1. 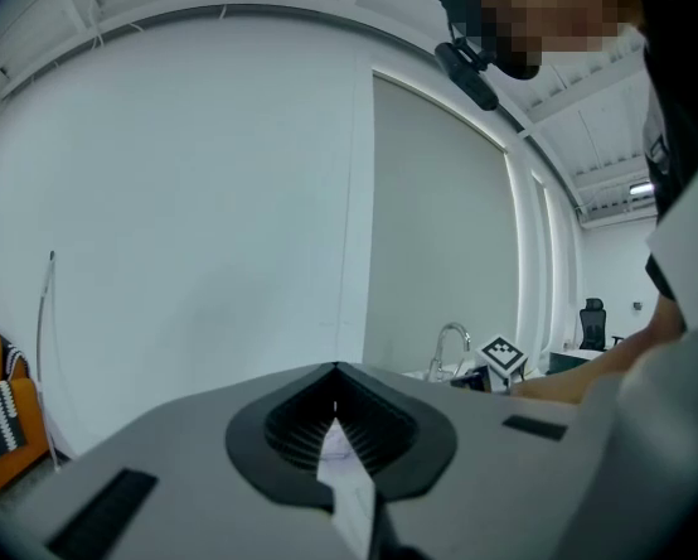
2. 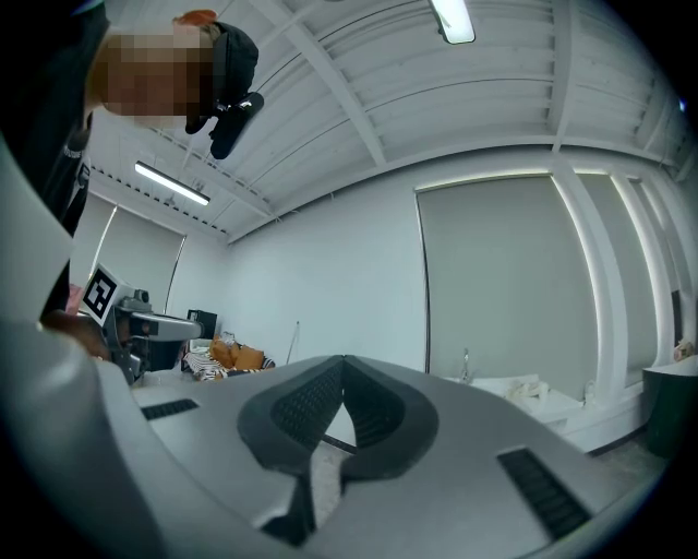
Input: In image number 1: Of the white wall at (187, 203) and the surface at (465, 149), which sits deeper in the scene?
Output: surface at (465, 149)
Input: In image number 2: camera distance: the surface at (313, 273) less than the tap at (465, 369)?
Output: No
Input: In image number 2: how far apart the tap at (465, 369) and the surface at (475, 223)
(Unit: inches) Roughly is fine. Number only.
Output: 46
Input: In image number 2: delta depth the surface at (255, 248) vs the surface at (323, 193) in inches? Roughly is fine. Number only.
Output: 29
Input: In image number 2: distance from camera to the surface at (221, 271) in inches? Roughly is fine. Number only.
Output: 122
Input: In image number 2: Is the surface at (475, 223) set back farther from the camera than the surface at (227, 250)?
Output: No
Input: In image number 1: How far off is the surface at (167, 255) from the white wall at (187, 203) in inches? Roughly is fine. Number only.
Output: 7
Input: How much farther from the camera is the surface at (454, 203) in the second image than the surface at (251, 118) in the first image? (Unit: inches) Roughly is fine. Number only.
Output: 33
